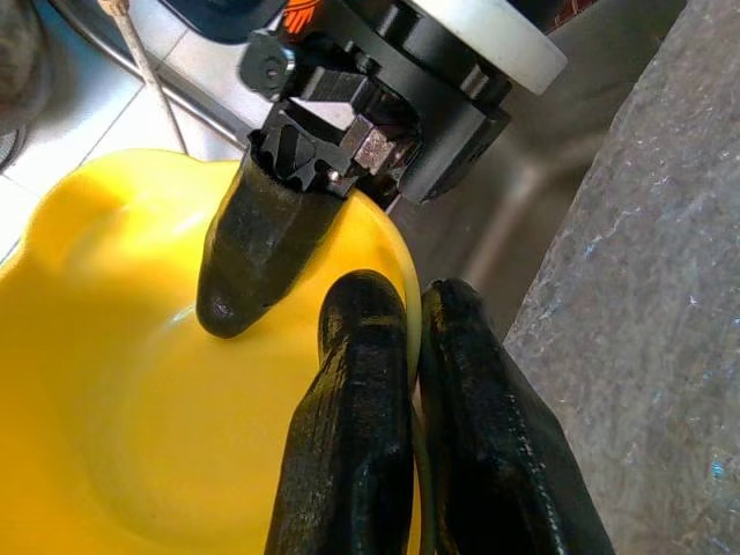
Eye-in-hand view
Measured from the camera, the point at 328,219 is 11.8cm away.
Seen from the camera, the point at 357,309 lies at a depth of 8.2cm.
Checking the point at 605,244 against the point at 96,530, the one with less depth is the point at 96,530.
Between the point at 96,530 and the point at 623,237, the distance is 17.7cm.
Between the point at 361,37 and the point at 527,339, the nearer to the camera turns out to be the point at 361,37.
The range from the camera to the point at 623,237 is 15.3cm.
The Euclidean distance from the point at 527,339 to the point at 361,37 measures 11.5cm.
